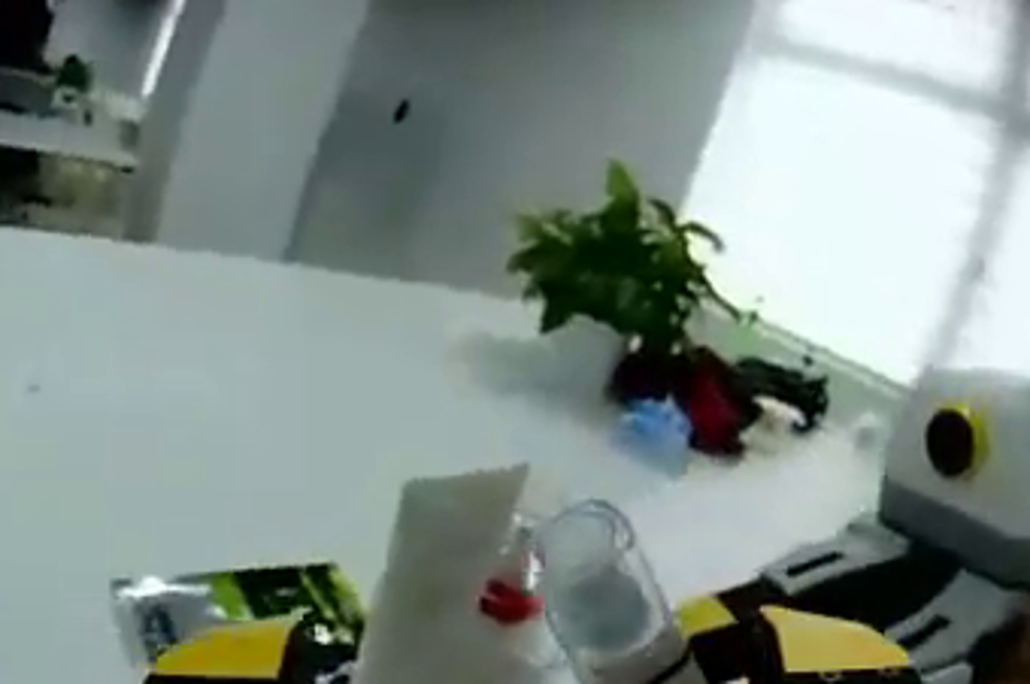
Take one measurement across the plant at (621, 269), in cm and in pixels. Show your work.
True size ≈ 27.5 cm
Edge pixels: (589, 214), (671, 355)
Size in pixels = sqrt((671 - 589)^2 + (355 - 214)^2) = 163 px
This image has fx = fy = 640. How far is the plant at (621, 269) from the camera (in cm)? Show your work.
Depth = focal length * true size / size in pixels = 640 * 27.5 / 163 = 108.0 cm
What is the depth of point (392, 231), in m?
3.127
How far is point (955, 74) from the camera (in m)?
1.760
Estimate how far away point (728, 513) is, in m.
0.775
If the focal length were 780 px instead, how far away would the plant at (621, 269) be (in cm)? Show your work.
Depth = focal length * true size / size in pixels = 780 * 27.5 / 163 = 131.6 cm
